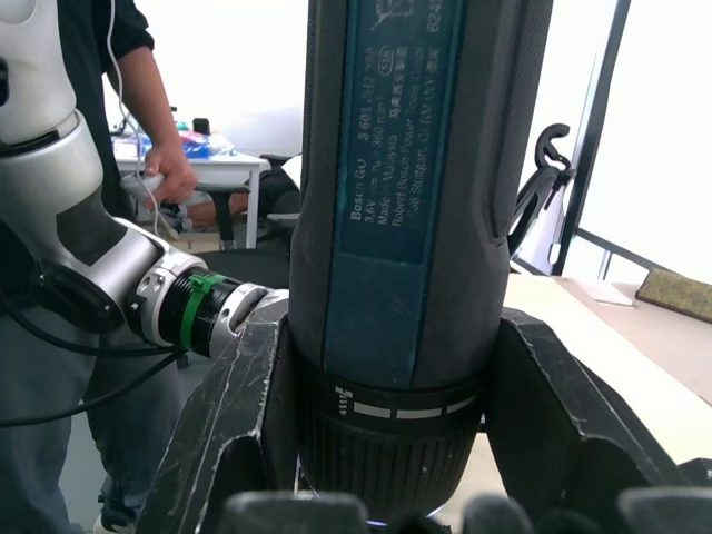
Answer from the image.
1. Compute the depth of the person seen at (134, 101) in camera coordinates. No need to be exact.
76cm
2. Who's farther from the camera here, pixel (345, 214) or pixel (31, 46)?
pixel (31, 46)
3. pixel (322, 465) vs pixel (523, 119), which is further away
pixel (322, 465)
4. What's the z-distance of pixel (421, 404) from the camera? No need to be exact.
7cm
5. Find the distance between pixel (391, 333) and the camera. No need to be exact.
7cm
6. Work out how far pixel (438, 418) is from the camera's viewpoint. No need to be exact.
7cm
